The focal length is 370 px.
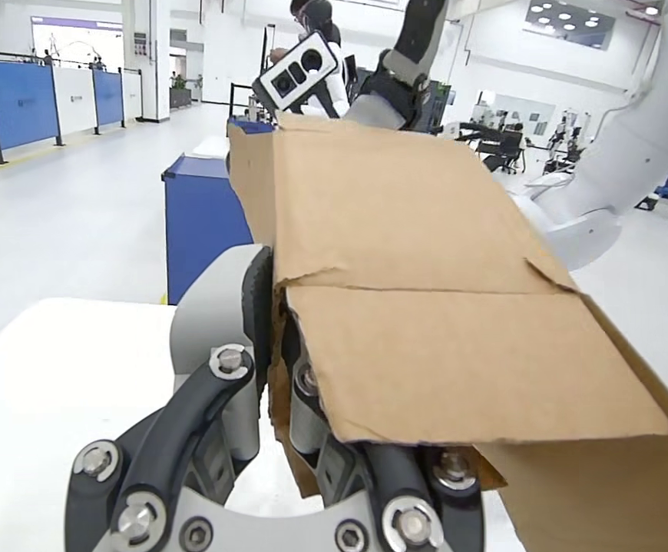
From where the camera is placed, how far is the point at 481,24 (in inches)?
330.73

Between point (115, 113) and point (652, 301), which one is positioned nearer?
point (652, 301)

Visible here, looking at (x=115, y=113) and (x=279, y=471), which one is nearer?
(x=279, y=471)

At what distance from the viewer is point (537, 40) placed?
28.105 feet

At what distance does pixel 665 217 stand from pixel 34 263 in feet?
26.767

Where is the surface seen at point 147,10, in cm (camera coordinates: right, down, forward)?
(-345.1, -501.3, 629.4)

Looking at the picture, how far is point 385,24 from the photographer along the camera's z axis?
327.82 inches

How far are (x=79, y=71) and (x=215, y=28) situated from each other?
4.352 meters

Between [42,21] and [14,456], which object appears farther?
[42,21]

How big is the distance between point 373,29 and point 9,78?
7.402 metres

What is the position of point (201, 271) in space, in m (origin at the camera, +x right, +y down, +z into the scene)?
(-0.411, -0.013, 1.104)

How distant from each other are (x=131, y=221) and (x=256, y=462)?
8.992 ft

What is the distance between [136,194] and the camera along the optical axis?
128.53 inches

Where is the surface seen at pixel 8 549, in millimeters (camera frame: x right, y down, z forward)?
(-301, 258, 276)

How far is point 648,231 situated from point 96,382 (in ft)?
21.563

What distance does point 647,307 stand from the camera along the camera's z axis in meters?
2.935

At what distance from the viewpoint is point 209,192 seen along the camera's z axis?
1.007 m

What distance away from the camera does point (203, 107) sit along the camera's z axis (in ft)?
27.154

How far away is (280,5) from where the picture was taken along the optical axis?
26.387 feet

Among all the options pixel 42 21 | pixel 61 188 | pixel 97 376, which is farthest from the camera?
pixel 42 21

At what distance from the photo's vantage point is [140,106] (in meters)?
6.790

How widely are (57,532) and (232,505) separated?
175 millimetres

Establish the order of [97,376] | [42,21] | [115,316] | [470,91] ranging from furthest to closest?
[470,91]
[42,21]
[115,316]
[97,376]
